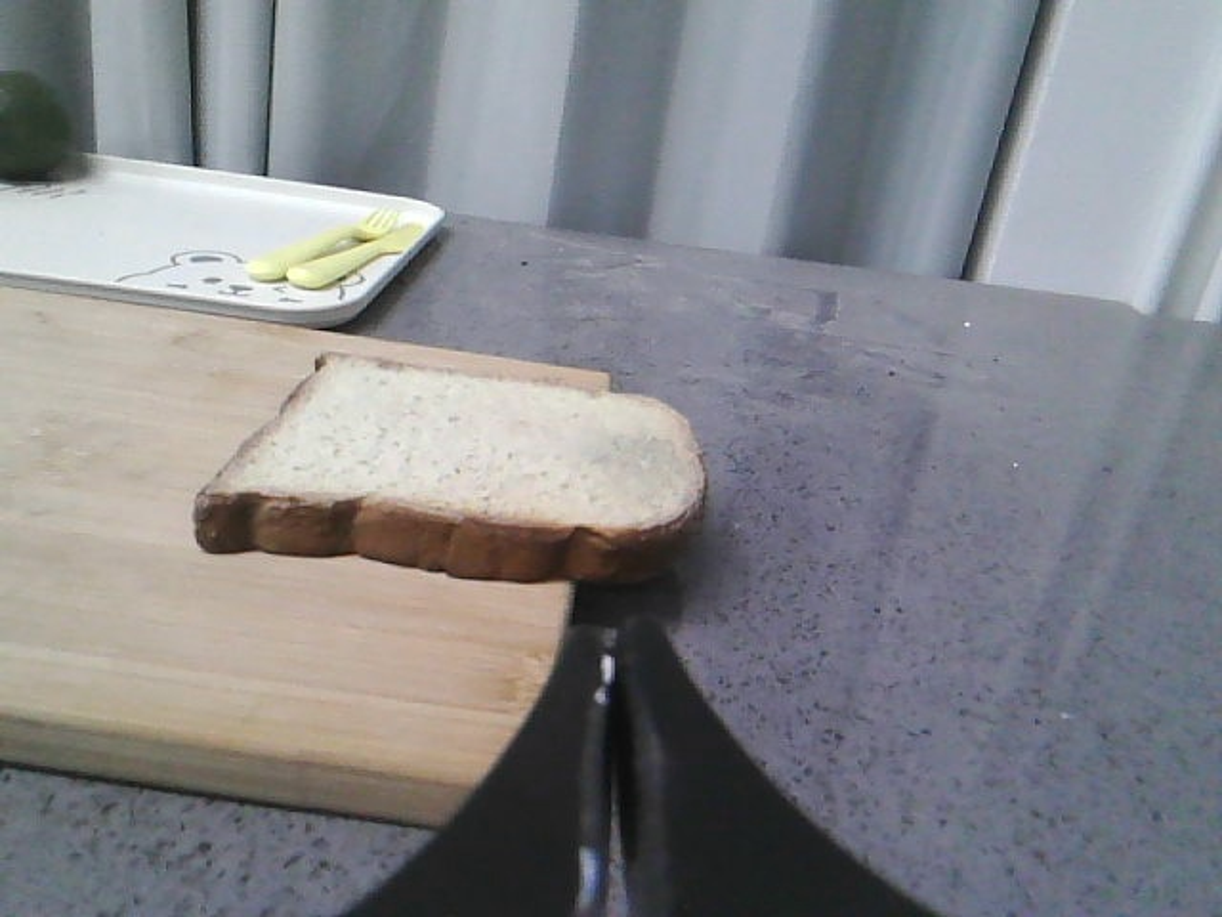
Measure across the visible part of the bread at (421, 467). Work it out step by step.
True span ≈ 13.6 cm
Endpoints: (239, 449), (702, 496)
Apparent span = √((702 - 239)² + (496 - 449)²) = 465 px
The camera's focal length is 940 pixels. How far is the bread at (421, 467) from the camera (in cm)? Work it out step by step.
Distance from the camera = focal length × true span / apparent span = 940 × 13.6 / 465 = 27.5 cm
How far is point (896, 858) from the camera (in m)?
0.209
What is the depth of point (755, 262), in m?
0.703
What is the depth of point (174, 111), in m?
0.714
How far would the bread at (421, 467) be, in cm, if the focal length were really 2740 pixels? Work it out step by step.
Distance from the camera = focal length × true span / apparent span = 2740 × 13.6 / 465 = 80.1 cm
